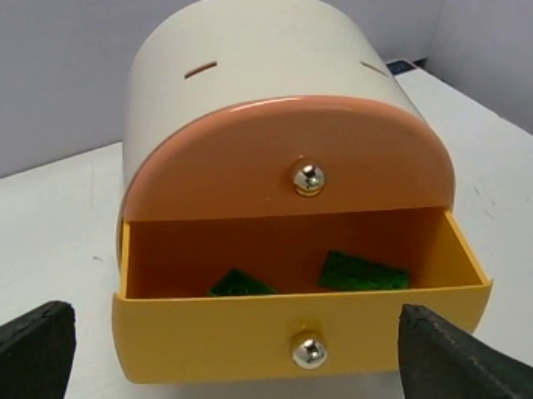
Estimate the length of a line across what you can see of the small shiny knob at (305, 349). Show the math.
True size: about 2.1 cm
Opposite edges: (295, 339), (320, 364)
Size in the image = sqrt((320 - 295)^2 + (364 - 339)^2) = 35 px
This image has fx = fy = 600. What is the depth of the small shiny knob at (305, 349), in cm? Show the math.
Depth = focal length * true size / size in the image = 600 * 2.1 / 35 = 36.0 cm
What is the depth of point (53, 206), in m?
0.631
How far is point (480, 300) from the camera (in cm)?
35.5
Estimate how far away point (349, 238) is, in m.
0.442
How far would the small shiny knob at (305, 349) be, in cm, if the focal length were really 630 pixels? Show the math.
Depth = focal length * true size / size in the image = 630 * 2.1 / 35 = 37.8 cm
